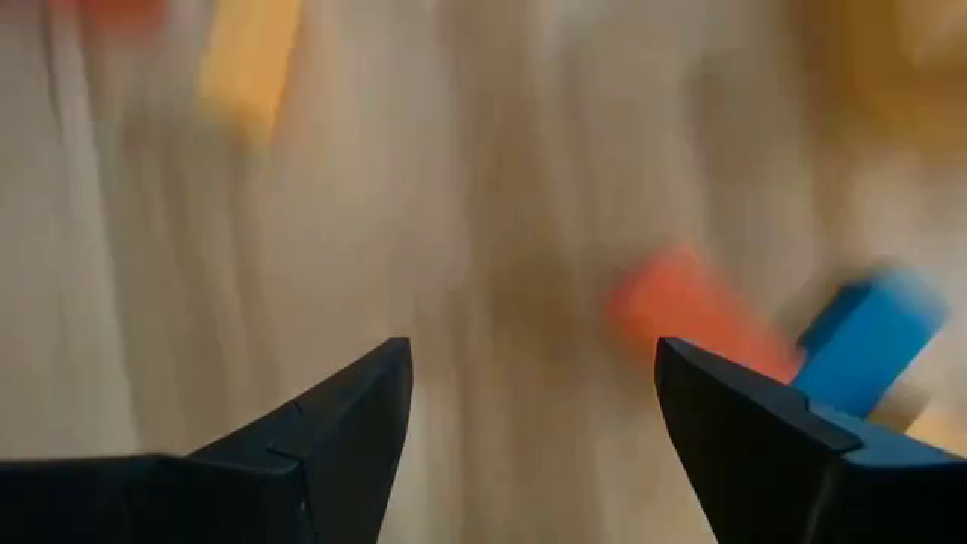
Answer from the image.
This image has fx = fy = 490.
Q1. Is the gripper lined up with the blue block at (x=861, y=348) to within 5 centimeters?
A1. No

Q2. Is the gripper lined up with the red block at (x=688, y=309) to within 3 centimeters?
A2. No

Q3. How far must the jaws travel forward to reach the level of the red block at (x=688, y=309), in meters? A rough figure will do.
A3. About 0.07 meters.

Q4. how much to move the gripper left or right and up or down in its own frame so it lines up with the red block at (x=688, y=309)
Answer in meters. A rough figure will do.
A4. 0.06 meters right, 0.02 meters down.

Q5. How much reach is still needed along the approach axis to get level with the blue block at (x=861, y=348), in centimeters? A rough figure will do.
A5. Approximately 6 centimeters.

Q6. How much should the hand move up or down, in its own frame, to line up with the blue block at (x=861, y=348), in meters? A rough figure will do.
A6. 0.03 meters down.

